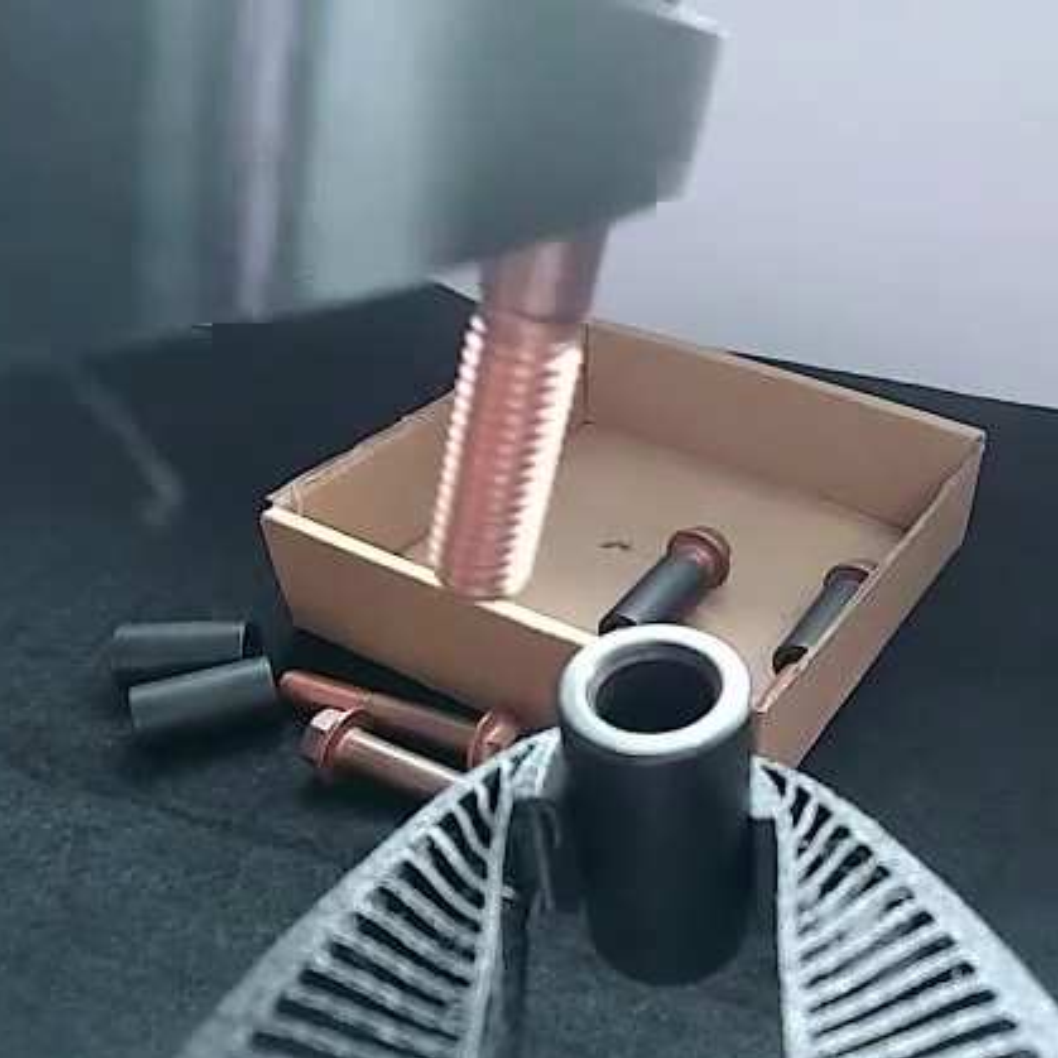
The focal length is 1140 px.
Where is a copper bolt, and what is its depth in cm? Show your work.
Pixel: (339, 746)
Opposite edges: (303, 738), (437, 763)
Apparent size = √((437 - 303)² + (763 - 738)²) = 136 px
True size ≈ 3.5 cm
Distance from the camera = focal length · true size / apparent size = 1140 · 3.5 / 136 = 29.3 cm
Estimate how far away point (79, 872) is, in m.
0.276
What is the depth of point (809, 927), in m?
0.103
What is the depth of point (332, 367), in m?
0.482
